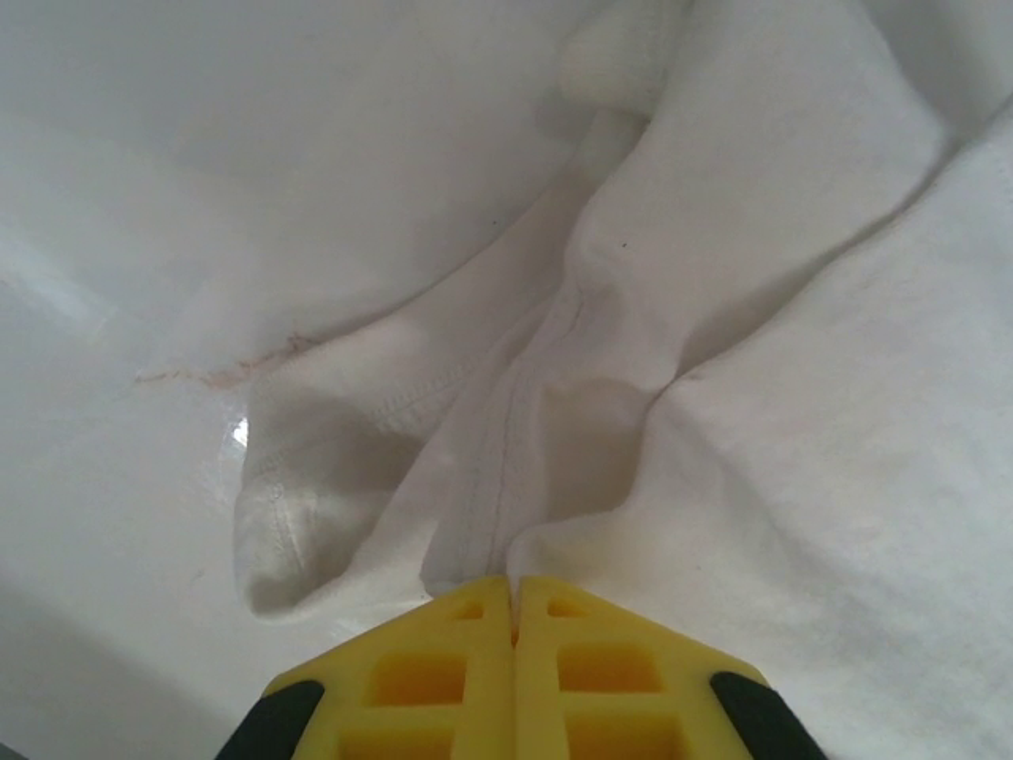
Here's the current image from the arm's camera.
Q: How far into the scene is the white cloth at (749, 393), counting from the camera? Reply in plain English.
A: The distance from the camera to the white cloth at (749, 393) comes out to 5.1 in.
